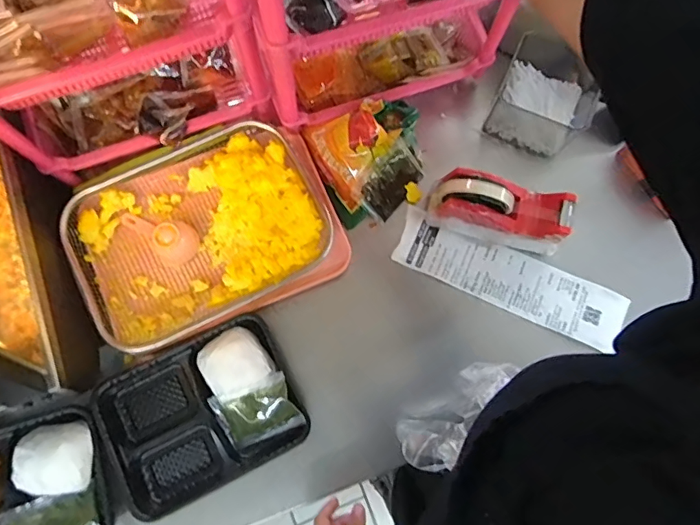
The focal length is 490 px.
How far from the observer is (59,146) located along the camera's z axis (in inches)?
23.88

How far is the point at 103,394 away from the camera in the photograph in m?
0.550

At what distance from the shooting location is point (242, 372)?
547 mm

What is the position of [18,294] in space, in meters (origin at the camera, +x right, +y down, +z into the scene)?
(-0.327, 0.032, 0.474)

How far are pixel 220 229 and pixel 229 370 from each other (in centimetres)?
18.1

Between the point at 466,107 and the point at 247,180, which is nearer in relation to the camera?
the point at 247,180

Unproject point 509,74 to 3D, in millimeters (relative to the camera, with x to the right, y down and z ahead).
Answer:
(219, -258, 677)

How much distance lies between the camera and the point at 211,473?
1.837 feet

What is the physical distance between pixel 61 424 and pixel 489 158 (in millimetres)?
641

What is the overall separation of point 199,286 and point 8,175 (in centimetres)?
23.1

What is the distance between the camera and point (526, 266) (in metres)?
0.637

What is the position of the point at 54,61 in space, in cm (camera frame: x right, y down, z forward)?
(-31.1, -21.1, 50.8)

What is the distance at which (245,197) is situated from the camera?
59.4 centimetres

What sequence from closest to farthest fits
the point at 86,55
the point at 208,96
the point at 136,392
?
the point at 86,55 < the point at 136,392 < the point at 208,96

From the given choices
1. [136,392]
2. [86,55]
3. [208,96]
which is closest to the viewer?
[86,55]

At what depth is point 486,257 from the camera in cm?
63.7

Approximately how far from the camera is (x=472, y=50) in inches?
26.20

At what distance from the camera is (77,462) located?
20.61 inches

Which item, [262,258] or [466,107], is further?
[466,107]

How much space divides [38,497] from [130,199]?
0.358 meters

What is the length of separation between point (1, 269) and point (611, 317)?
687 mm

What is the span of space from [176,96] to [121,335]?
316 mm
